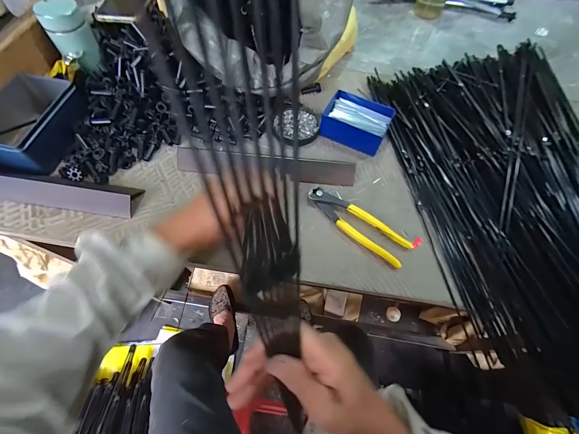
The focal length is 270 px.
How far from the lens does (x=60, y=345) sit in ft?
0.711

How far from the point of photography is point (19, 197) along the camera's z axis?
44.2 cm

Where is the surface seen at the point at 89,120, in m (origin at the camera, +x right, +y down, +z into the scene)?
(-0.329, -0.159, 0.440)

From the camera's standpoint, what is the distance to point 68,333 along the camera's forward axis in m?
0.221

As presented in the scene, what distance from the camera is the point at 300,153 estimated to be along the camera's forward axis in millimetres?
466

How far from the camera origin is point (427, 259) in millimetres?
381

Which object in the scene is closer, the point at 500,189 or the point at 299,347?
the point at 299,347

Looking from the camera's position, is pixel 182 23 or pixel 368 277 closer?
pixel 368 277

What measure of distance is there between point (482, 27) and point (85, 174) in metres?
1.011

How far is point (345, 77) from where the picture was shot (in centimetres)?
58.0

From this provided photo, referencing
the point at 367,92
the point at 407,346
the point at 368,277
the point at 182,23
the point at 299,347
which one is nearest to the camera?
the point at 299,347

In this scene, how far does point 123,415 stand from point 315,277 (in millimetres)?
867

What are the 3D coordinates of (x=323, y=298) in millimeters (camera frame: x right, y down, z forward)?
(133, 315, 1034)

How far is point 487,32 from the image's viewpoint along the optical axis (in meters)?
0.725

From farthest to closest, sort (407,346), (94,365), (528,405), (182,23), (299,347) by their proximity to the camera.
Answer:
1. (407,346)
2. (528,405)
3. (182,23)
4. (94,365)
5. (299,347)

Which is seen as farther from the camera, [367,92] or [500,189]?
[367,92]

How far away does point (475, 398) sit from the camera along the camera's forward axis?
3.063ft

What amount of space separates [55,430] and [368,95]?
2.119 feet

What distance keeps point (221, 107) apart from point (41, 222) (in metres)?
0.317

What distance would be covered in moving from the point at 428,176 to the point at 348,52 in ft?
1.220

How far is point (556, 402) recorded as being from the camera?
818 mm

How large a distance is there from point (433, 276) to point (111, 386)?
107.9 centimetres

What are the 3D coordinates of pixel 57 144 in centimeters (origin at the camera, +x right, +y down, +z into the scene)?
(-35.9, -11.3, 41.4)
